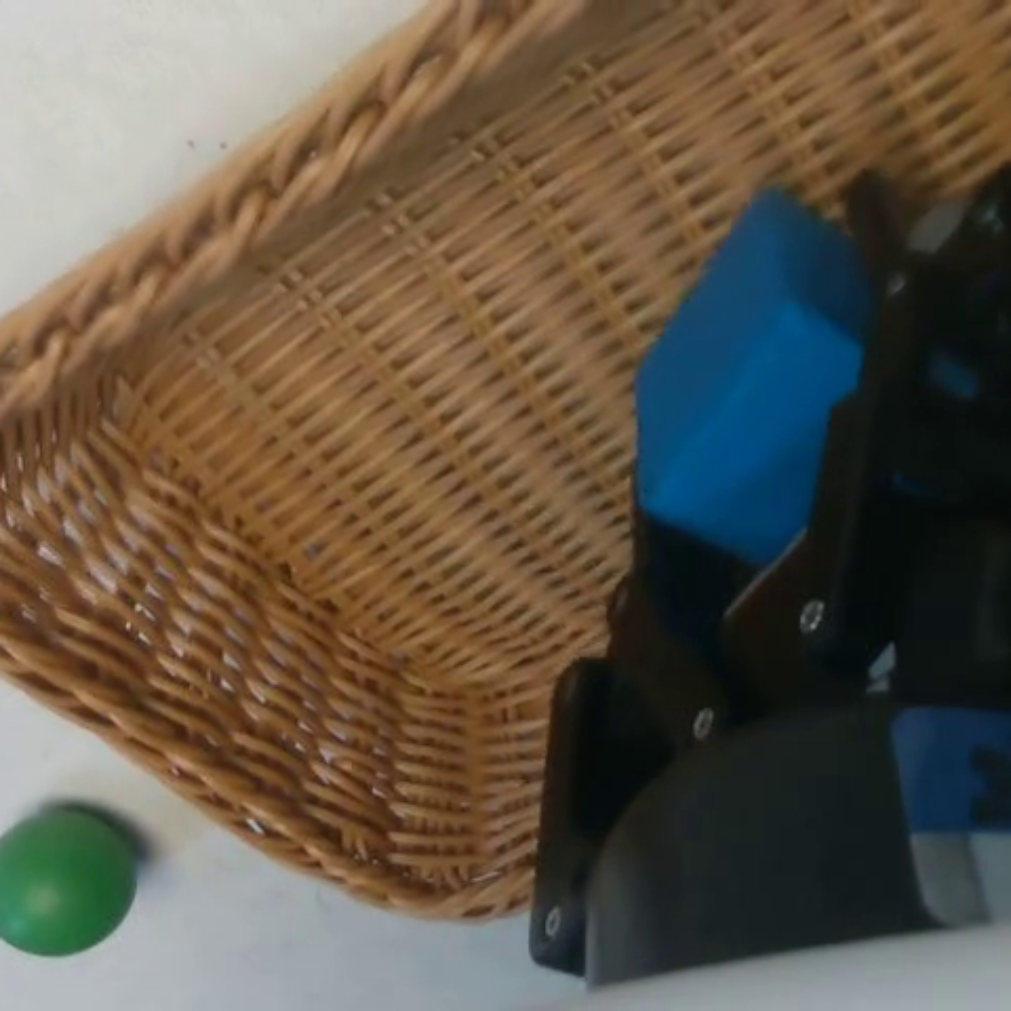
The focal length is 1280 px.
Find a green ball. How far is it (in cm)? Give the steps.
Pixel: (62, 875)
Opposite edges: (57, 809), (57, 955)
Size in the image = 955 - 809 = 146 px
Physical size ≈ 4.2 cm
Distance = focal length × physical size / size in the image = 1280 × 4.2 / 146 = 36.8 cm
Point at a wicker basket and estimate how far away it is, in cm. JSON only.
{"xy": [295, 458], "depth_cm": 30.2}
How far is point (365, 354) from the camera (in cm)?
28.6
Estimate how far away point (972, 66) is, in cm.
24.8
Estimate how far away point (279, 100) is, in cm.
25.8
